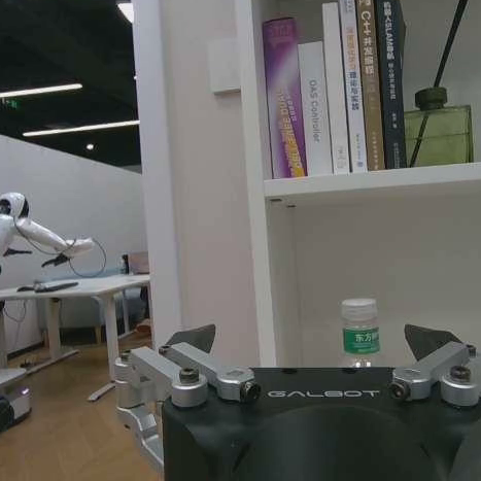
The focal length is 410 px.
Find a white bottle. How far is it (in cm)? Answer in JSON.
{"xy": [357, 311], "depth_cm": 45.1}
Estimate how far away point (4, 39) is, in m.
4.905
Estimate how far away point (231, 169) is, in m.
0.697
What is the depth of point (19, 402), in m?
2.354
